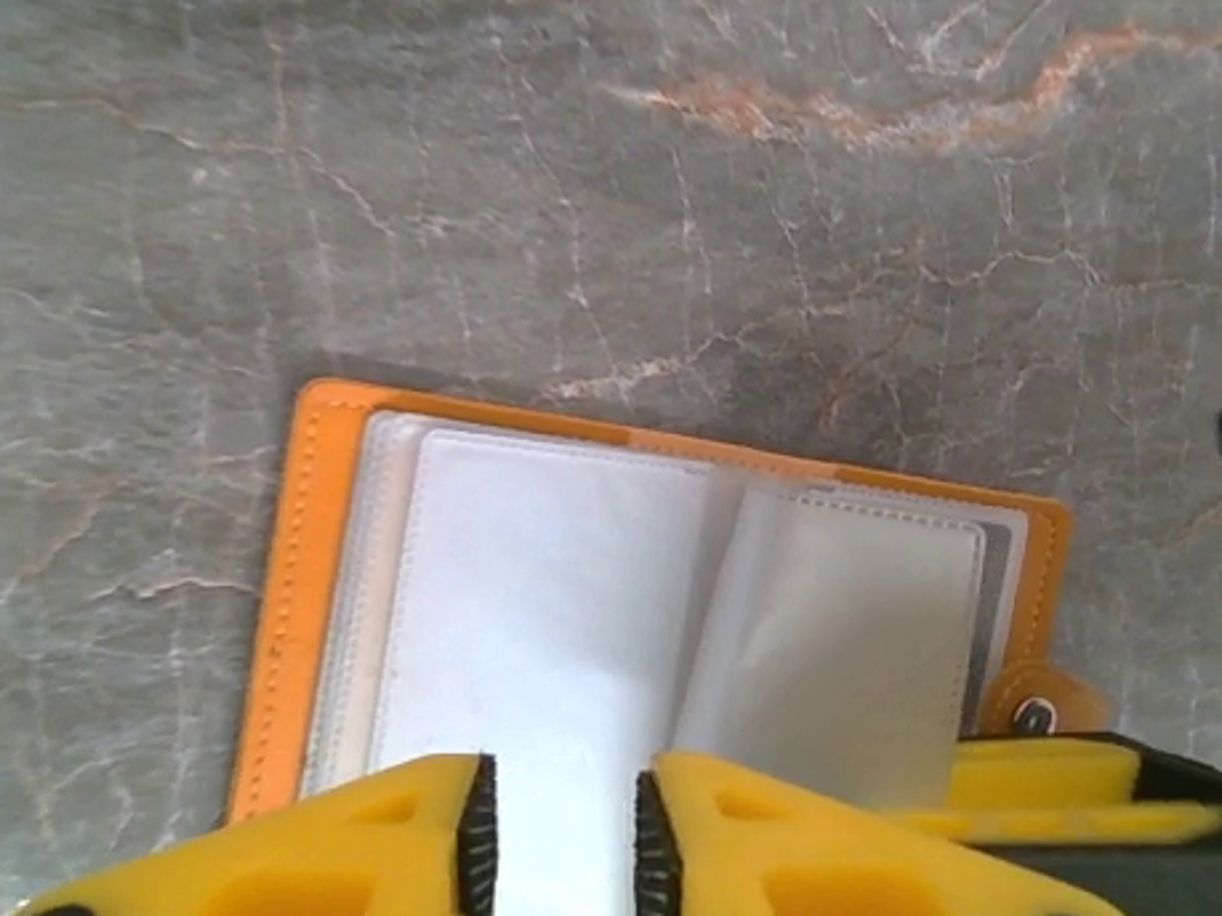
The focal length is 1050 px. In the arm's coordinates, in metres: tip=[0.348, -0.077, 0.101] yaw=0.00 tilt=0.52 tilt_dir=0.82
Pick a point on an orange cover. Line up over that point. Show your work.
Orange cover: at (331, 419)
Going straight down, the gripper lands at: (385, 592)
Error right in the image ~ -0.007 m
Error up in the image ~ 0.029 m
Image right, in the arm's axes = (cos(yaw), sin(yaw)) = (cos(0.00), sin(0.00)) = (1.000, 0.000)
Image up, in the arm's axes = (-sin(yaw), cos(yaw)) = (0.000, 1.000)
Move = error right * image right + error up * image up = -0.007 * (1.000, 0.000) + 0.029 * (0.000, 1.000) = (-0.007, 0.029) m
Target = tip + move = (0.348, -0.077) + (-0.007, 0.029) = (0.341, -0.048) m
Distance to move = sqrt((-0.007)**2 + 0.029**2) = 0.030 m
Already lined up (within 0.02 m)? 0.030 >= 0.02, so no
